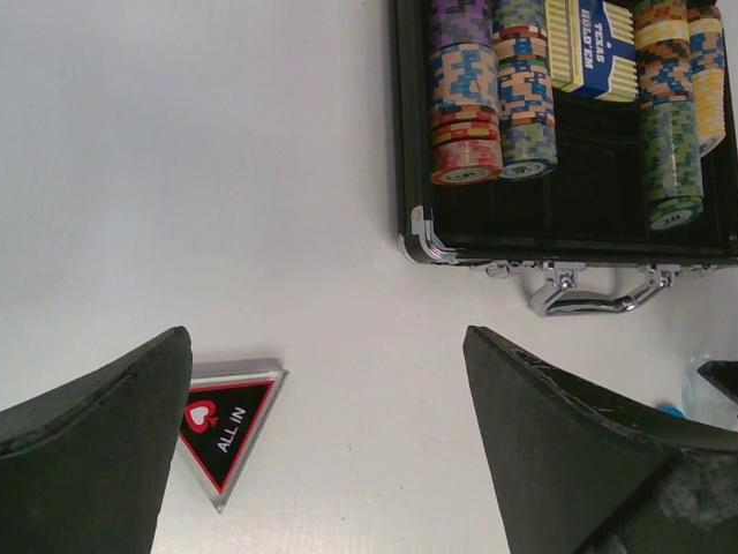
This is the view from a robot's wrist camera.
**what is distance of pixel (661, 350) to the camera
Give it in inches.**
The camera is 15.7 in from pixel (661, 350).

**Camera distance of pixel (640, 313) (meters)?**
Close to 0.390 m.

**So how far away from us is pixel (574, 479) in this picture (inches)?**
That's 3.4 in.

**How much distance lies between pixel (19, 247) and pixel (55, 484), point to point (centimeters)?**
Around 16.1 cm.

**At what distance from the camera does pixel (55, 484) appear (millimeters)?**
Close to 72 mm.

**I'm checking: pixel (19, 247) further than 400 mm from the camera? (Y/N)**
N

